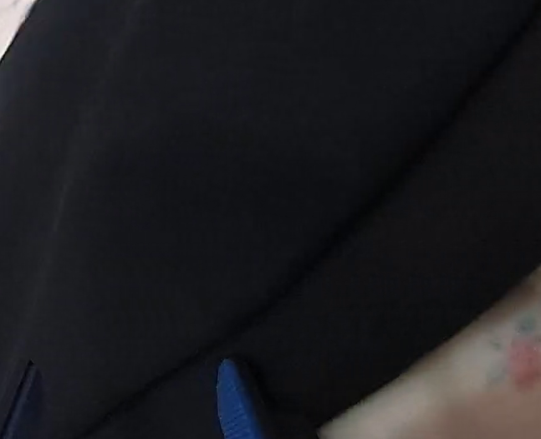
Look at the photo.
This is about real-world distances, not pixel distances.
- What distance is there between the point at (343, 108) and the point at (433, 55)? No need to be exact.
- 2 cm
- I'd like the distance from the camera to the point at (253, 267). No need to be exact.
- 11 cm
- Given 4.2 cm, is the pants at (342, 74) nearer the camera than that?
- no
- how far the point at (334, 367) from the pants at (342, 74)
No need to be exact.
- 5 cm
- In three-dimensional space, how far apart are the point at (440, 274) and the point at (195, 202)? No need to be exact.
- 6 cm
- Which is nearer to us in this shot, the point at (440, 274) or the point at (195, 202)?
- the point at (440, 274)
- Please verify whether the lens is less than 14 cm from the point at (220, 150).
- yes
